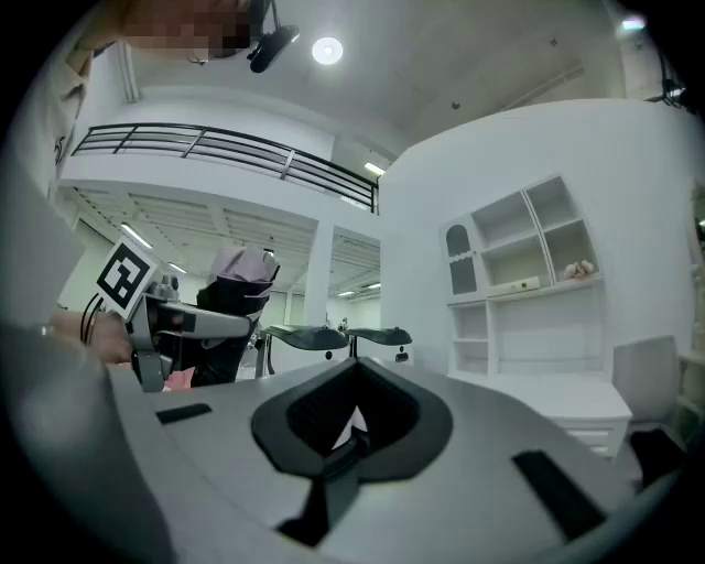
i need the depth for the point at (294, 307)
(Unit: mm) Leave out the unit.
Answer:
6275
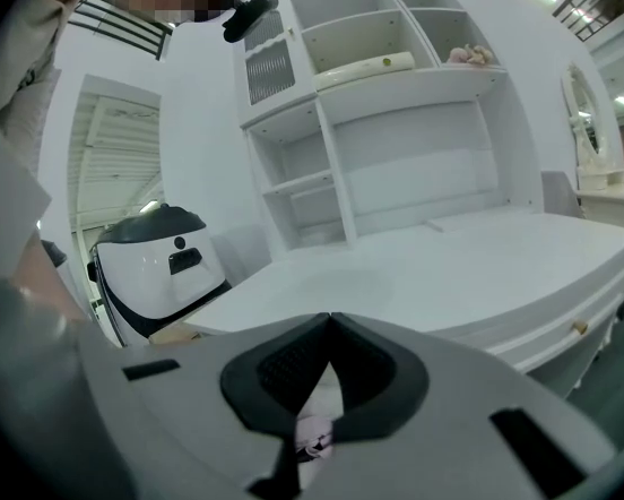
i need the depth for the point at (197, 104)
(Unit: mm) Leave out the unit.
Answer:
796
